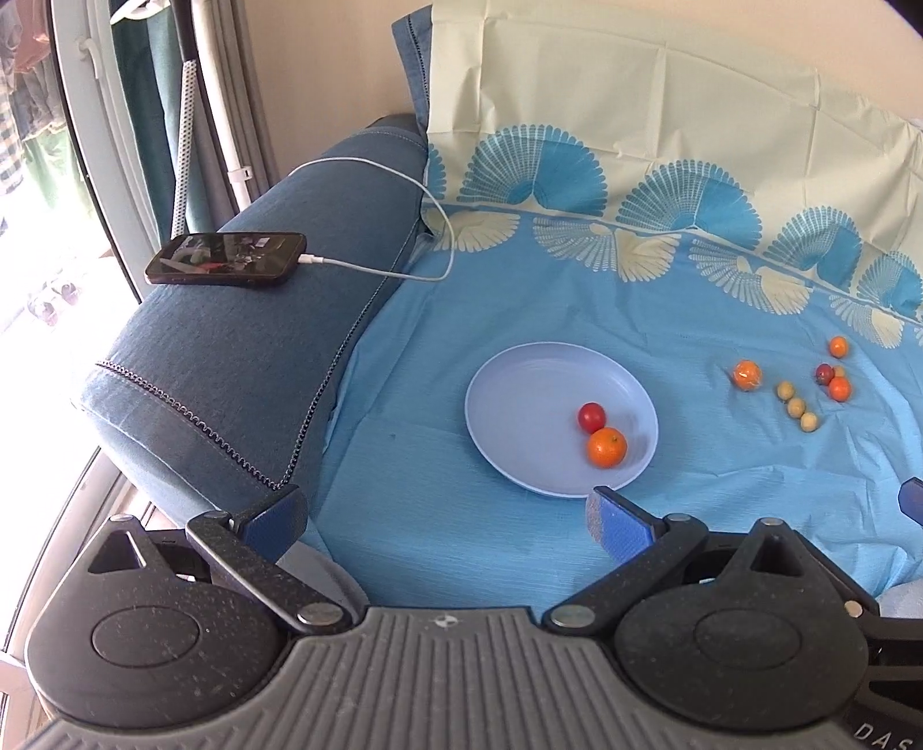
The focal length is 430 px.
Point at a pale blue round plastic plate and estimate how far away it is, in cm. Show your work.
Position in the image: (524, 399)
Endpoints: (467, 388), (654, 451)
Apparent size = sqrt((654 - 467)^2 + (451 - 388)^2) = 197 px
Physical size ≈ 19.6 cm
Distance from the camera = focal length * physical size / apparent size = 430 * 19.6 / 197 = 42.8 cm
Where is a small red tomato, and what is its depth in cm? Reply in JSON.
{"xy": [591, 417], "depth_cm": 40.1}
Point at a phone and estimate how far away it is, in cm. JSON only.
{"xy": [238, 259], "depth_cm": 35.0}
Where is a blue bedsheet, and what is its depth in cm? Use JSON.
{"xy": [411, 511], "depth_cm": 36.3}
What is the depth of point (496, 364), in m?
0.455
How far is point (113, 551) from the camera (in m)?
0.070
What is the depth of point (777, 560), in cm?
7.1
